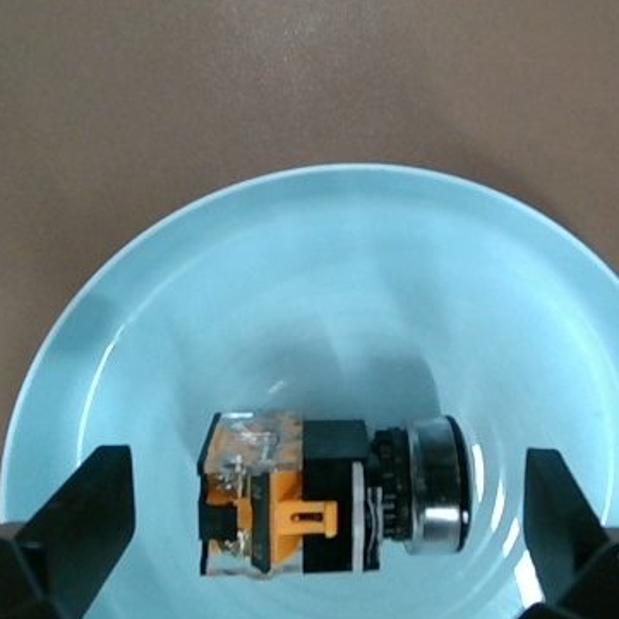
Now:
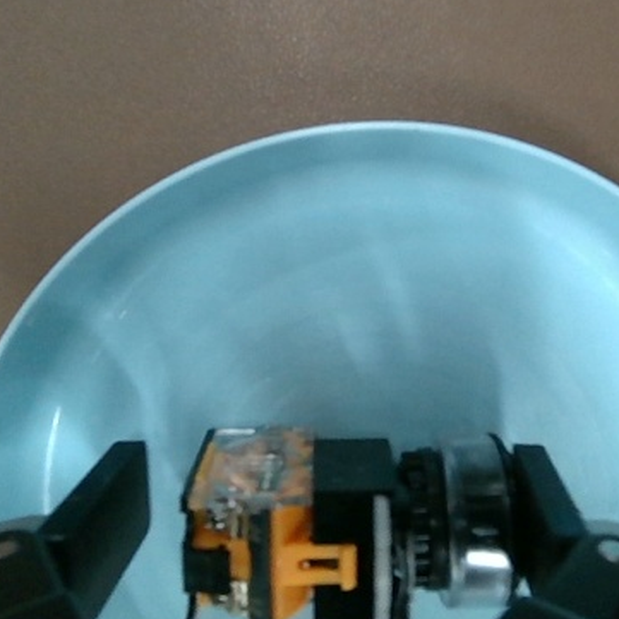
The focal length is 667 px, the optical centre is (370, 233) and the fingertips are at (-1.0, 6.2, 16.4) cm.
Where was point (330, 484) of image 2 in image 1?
[316, 454]
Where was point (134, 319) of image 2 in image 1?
[153, 322]
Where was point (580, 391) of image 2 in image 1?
[520, 381]
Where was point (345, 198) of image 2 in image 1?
[328, 223]
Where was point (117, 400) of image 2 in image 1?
[138, 387]
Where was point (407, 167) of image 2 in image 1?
[379, 200]
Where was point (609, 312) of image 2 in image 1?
[544, 318]
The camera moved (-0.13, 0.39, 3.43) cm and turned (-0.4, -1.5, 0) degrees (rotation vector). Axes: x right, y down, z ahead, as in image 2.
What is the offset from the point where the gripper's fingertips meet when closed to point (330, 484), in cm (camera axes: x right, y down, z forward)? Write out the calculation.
Match in image 1: (316, 454)
Lens distortion: small
With the camera's turn undone = (316, 454) rotated by (0.4, 1.5, 0) degrees = (334, 448)
Parallax in y = 448 - 484 = -36 px
Pixels from centre = 448 - 233 = 215 px
Depth = (focal length * move down - pixels from centre * move ahead) / parallax = (667 * 0.39 - 215 * 3.43) / (-36) = (260.13 - 737.45) / (-36) = -477.32 / (-36) = 13.3 cm
Right of the camera = (x - centre x) * depth / focal length = (330 - 370) * 13.3 / 667 = -0.8 cm
Down from the camera = (y - centre y) * depth / focal length = (484 - 233) * 13.3 / 667 = 5.0 cm
Offset = (right, down, depth) - fingertips = (-0.8, 5.0, 13.3) - (-1.0, 6.2, 16.4) = (0.2, -1.2, -3.1) cm
Would the fingertips close on that exact spot? maybe
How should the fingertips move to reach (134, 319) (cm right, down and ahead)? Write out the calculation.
Match in image 1: (153, 322)
Lens distortion: small
With the camera's turn undone = (153, 322) rotated by (0.4, 1.5, 0) degrees = (172, 317)
Parallax in x = 172 - 134 = 38 px
Pixels from centre = 172 - 370 = -198 px
Depth = (focal length * move right - pixels from centre * move ahead) / parallax = (667 * (-0.13) - (-198) * 3.43) / 38 = (-86.71 - (-679.14)) / 38 = 592.43 / 38 = 15.6 cm
Right of the camera = (x - centre x) * depth / focal length = (134 - 370) * 15.6 / 667 = -5.5 cm
Down from the camera = (y - centre y) * depth / focal length = (319 - 233) * 15.6 / 667 = 2.0 cm
Offset = (right, down, depth) - fingertips = (-5.5, 2.0, 15.6) - (-1.0, 6.2, 16.4) = (-4.5, -4.2, -0.8) cm
Would the fingertips close on that exact spot? no
